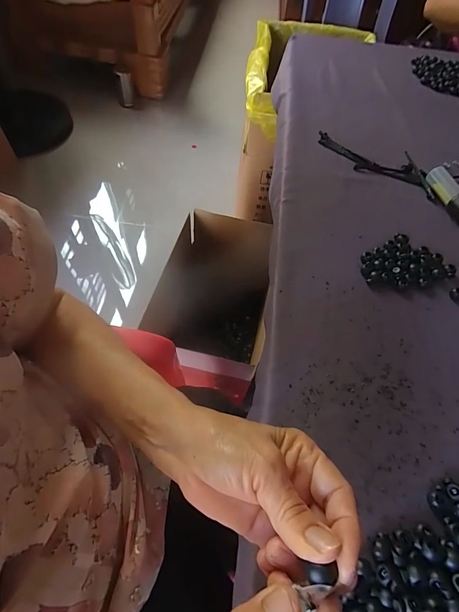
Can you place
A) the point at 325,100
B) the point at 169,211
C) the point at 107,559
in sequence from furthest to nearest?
1. the point at 169,211
2. the point at 325,100
3. the point at 107,559

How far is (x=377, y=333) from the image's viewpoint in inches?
15.40

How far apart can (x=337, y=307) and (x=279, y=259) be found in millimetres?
98

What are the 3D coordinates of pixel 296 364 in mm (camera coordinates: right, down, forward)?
(75, 65, 364)

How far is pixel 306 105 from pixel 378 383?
0.58 metres

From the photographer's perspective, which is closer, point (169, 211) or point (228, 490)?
point (228, 490)

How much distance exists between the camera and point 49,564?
8.21 inches

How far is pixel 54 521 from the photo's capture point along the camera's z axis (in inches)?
8.01

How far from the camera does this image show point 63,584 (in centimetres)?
21.2

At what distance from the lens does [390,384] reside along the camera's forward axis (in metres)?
0.36

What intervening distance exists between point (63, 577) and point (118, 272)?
2.27m

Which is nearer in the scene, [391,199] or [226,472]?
[226,472]

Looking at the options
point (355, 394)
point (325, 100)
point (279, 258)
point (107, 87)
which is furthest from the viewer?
point (107, 87)

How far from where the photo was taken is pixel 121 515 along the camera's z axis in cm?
27.7

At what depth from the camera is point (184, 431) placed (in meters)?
0.21

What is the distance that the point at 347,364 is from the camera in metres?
0.37

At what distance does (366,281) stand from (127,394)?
32.7 cm

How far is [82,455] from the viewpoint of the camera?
24.5 cm

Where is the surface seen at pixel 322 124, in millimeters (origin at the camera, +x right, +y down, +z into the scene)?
(180, -352, 637)

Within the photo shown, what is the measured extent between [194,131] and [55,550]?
1746mm

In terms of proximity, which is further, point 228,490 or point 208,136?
point 208,136

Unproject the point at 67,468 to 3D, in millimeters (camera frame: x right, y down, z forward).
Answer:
(-116, 116, 234)

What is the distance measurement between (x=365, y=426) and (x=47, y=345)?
0.31 m
